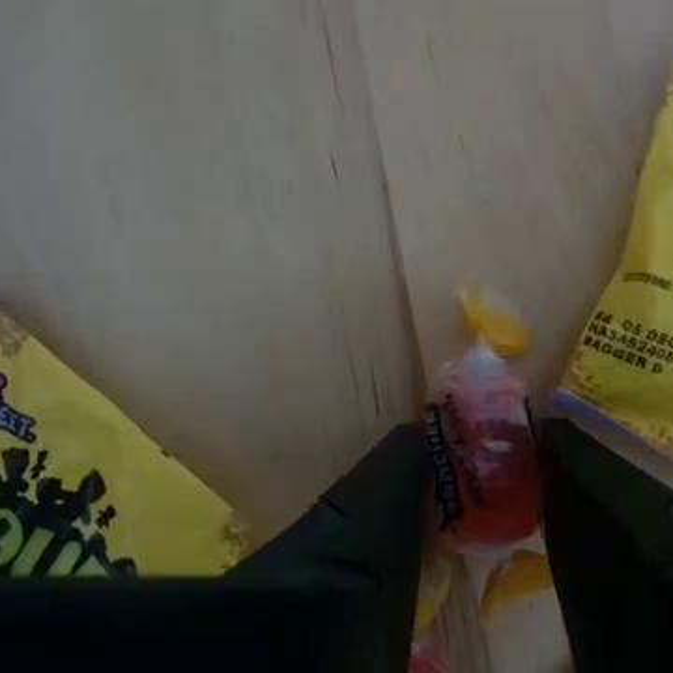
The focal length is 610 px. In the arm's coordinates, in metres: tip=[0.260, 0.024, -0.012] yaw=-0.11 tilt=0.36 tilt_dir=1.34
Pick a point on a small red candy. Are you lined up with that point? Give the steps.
Small red candy: at (479, 440)
Where the gripper would land: (467, 442)
Offset right in the image ≈ 0.001 m
Offset up in the image ≈ 0.002 m
Image right, in the arm's axes = (cos(yaw), sin(yaw)) = (cos(-0.11), sin(-0.11)) = (0.994, -0.110)
Image up, in the arm's axes = (-sin(yaw), cos(yaw)) = (0.110, 0.994)
Move = offset right * image right + offset up * image up = 0.001 * (0.994, -0.110) + 0.002 * (0.110, 0.994) = (0.001, 0.002) m
Target = tip + move = (0.260, 0.024) + (0.001, 0.002) = (0.261, 0.026) m
Length of the move = sqrt(0.001^2 + 0.002^2) = 0.002 m
Lined up (within 0.02 m)? 0.002 < 0.02, so yes
